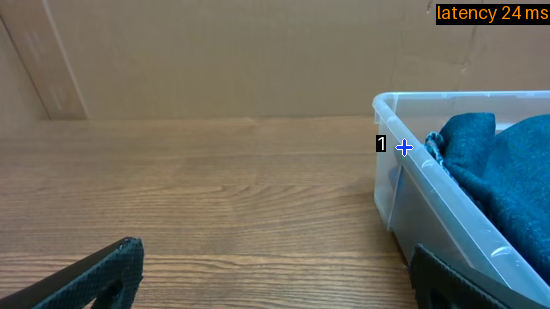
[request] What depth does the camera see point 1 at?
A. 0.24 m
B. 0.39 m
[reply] A.
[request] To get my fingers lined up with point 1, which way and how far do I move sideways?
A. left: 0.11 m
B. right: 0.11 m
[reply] B.
